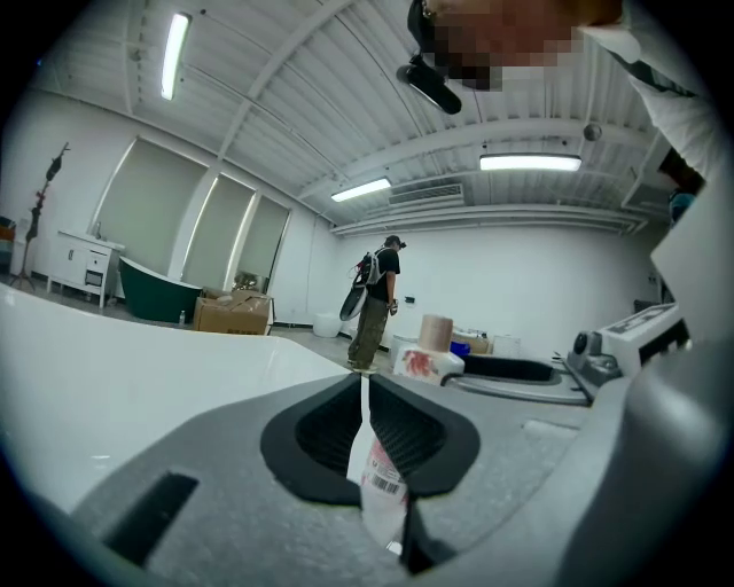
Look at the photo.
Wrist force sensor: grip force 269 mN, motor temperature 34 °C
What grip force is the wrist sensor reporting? The reported grip force is 269 mN.
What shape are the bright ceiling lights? Long, thin rectangles
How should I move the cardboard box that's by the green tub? Support it from underneath with both hands, since it may not be sealed or sturdy.
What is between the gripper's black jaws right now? A whitish package or bottle with a barcode
Give the depth of the person at pixel x=373, y=304 relative to the camera. (in m) 2.06 meters
